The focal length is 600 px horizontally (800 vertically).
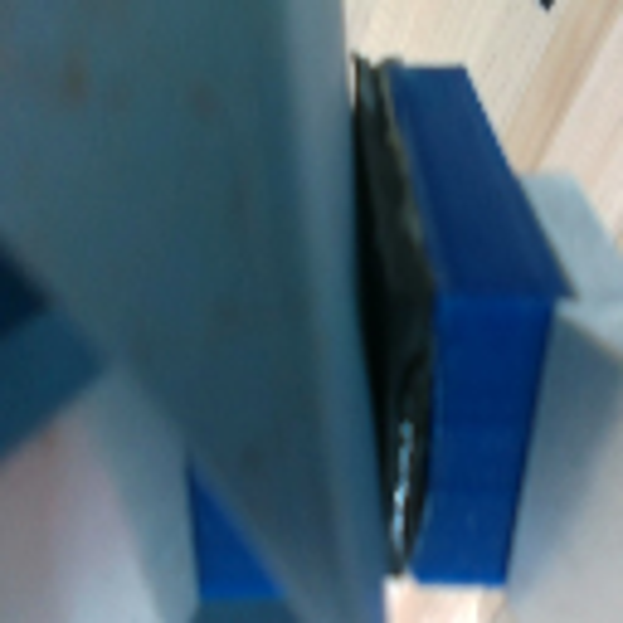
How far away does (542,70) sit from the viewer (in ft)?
1.158

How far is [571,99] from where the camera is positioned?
363mm

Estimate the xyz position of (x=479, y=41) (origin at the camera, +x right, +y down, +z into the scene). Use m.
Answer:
(0.094, -0.113, 0.341)

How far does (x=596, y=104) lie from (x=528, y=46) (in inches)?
2.22

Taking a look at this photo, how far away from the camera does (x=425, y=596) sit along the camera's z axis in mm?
552

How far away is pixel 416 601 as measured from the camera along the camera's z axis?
0.552 m

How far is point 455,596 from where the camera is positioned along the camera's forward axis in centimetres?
55.5

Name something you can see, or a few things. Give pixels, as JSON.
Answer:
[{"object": "blue cup", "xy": [469, 343]}]

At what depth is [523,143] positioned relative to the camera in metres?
0.373

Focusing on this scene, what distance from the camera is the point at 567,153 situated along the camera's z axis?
1.243 feet

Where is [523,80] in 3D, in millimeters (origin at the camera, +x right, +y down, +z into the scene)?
(123, -101, 354)

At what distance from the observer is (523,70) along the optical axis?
1.153ft
